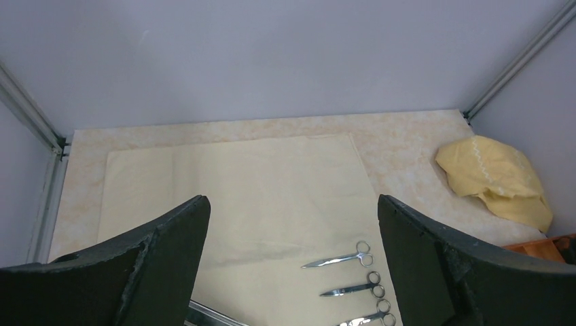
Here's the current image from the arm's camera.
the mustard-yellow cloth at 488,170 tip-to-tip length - 32.7 centimetres
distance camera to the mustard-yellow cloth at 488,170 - 75.8 centimetres
